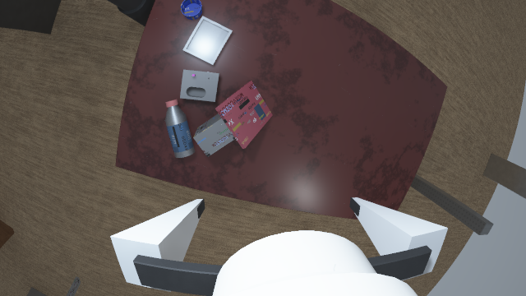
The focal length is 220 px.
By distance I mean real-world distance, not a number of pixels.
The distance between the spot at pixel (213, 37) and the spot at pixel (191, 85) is 13.3 cm.
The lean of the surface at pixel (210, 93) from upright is 90°.
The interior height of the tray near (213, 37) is 1.4 cm.
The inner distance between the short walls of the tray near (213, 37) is 8.6 cm.
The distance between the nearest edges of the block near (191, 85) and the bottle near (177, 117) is 1.0 cm.
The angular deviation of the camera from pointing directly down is 21°.
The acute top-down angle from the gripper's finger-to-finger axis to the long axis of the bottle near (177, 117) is 80°.
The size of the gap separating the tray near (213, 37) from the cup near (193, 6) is 0.8 cm.
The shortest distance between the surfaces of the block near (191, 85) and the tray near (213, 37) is 1.9 cm.
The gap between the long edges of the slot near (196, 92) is 2.4 cm.
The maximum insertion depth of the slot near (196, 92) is 3.0 cm.
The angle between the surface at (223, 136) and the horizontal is 0°.
